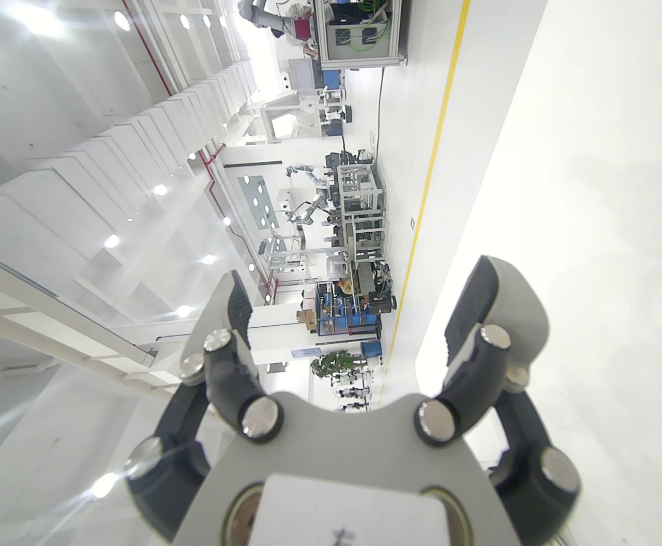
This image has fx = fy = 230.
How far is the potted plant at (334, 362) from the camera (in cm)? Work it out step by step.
Actual size ≈ 110.9 cm
Opposite edges: (312, 370), (353, 356)
Apparent size = √((353 − 312)² + (370 − 356)²) = 43 px
Depth = focal length × actual size ÷ apparent size = 230 × 110.9 ÷ 43 = 593.2 cm
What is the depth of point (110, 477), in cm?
376.1
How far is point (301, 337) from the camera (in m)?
5.737
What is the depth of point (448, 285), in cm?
50.1
